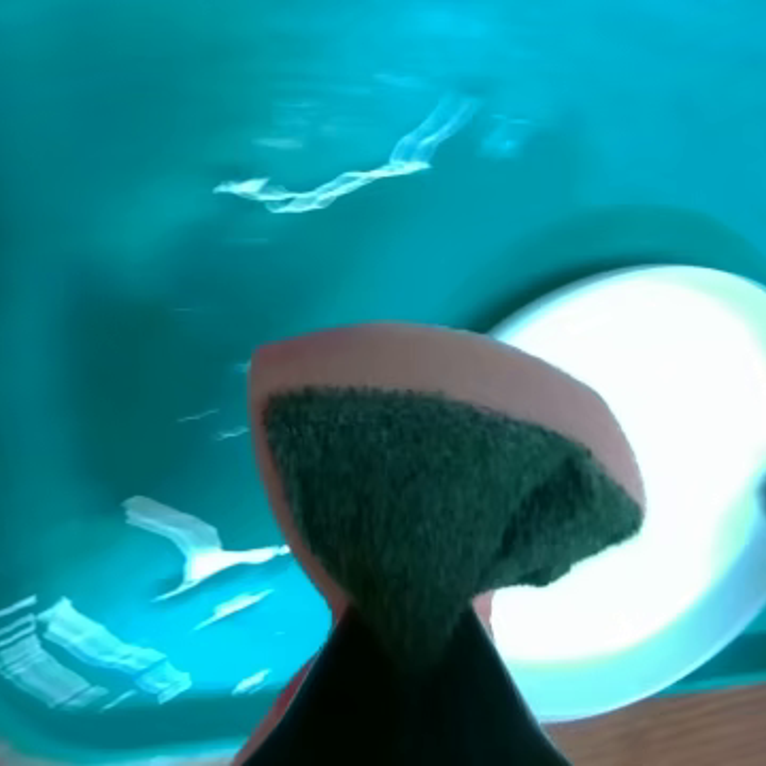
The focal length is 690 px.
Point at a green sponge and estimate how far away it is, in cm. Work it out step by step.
Position in the image: (454, 503)
Endpoints: (316, 555), (521, 421)
Size in the image = √((521 − 316)² + (555 − 421)²) = 245 px
True size ≈ 2.9 cm
Depth = focal length × true size ÷ size in the image = 690 × 2.9 ÷ 245 = 8.2 cm
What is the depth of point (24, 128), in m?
0.178
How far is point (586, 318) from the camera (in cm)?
24.5
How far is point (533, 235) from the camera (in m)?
0.232
